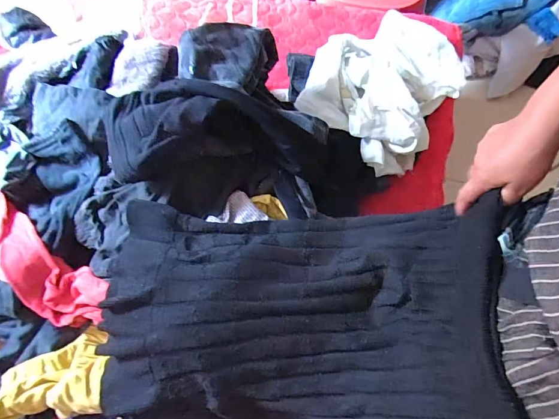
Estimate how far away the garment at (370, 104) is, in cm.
77.3
